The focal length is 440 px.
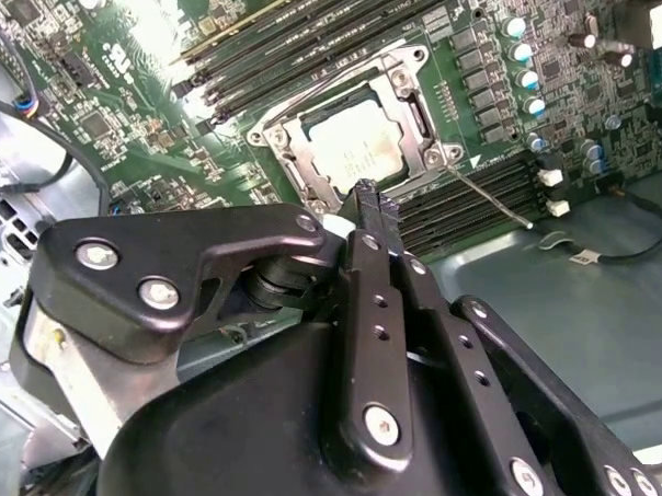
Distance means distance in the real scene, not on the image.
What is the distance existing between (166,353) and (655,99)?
0.857ft

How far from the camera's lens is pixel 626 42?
20.4 cm

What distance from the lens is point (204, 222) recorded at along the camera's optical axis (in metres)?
0.092

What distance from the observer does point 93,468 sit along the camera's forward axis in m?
0.265

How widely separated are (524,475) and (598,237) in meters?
0.203

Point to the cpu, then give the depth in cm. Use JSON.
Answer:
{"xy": [357, 147], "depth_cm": 22.9}

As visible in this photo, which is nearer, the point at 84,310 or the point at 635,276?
the point at 84,310

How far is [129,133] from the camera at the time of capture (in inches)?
9.23

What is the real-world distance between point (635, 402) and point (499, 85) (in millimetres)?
154

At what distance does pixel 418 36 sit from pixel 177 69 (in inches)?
4.75

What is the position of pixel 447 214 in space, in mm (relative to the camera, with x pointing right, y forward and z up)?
(69, 255, 20)

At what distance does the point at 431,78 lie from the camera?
0.714ft

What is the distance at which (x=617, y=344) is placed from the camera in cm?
18.0

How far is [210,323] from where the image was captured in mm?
98

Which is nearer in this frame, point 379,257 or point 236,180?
point 379,257

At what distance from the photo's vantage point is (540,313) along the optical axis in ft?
0.695

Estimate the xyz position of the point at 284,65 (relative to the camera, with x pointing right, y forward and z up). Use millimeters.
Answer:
(-23, 213, 90)

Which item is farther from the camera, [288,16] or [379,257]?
[288,16]
